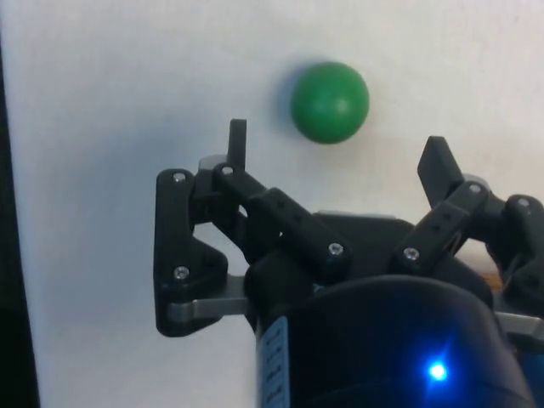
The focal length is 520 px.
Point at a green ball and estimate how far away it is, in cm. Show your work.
Pixel: (329, 100)
Endpoints: (330, 61), (330, 144)
Size in the image = 144 - 61 = 83 px
Physical size ≈ 4.3 cm
Distance from the camera = focal length * physical size / size in the image = 520 * 4.3 / 83 = 26.9 cm
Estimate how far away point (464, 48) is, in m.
0.29
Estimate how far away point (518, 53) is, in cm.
29.6
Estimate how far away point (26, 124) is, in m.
0.31
